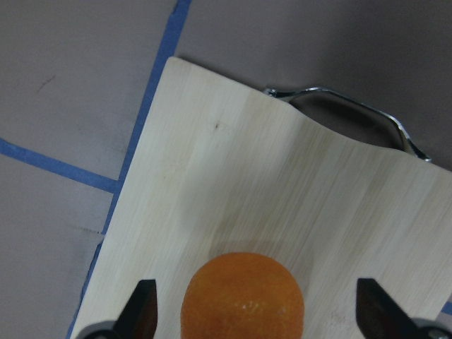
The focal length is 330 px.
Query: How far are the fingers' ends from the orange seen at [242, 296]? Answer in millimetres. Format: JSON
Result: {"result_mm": 7}
